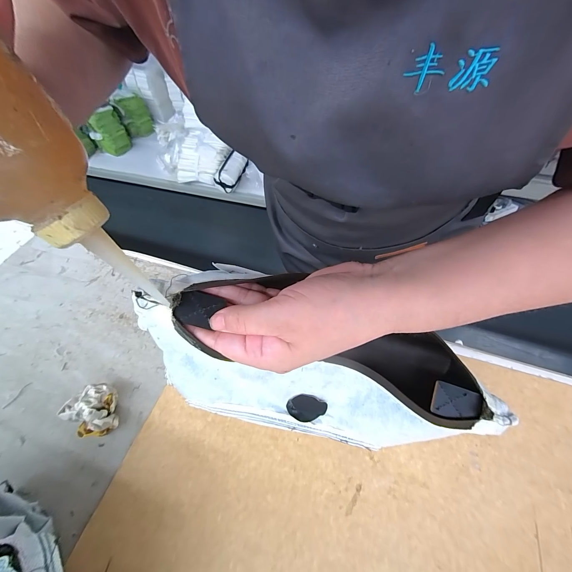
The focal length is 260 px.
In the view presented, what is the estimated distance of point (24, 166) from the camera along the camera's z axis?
10.0 cm

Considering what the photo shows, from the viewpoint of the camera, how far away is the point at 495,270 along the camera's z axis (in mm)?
163

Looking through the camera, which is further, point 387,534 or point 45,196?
point 387,534

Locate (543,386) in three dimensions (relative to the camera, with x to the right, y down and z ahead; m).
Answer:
(0.321, 0.125, 0.326)

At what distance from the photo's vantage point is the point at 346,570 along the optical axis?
0.247 meters

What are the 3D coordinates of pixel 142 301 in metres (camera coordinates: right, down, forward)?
(-0.098, 0.011, 0.178)

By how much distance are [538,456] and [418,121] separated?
0.380 meters

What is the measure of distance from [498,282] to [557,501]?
29.3 cm

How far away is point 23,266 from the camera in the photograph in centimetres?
46.2

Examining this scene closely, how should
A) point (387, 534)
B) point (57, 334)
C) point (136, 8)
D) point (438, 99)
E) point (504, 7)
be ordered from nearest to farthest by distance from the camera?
point (504, 7)
point (438, 99)
point (136, 8)
point (387, 534)
point (57, 334)

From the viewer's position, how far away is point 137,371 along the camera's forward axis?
0.355 m

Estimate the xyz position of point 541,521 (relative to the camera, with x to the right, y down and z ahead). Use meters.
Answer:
(0.256, 0.236, 0.262)

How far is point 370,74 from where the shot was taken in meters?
0.142

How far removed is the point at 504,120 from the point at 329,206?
0.529ft

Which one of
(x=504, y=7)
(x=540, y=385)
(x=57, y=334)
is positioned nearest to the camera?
(x=504, y=7)

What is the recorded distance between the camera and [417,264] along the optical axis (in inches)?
6.79

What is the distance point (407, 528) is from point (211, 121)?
1.408 ft

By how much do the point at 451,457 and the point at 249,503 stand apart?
0.744 feet

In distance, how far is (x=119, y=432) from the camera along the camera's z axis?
1.037 ft

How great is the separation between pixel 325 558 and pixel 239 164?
155.6cm

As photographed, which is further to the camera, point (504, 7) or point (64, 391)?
point (64, 391)

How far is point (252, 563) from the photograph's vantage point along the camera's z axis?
0.824 feet

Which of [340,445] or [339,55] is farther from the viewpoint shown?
[340,445]
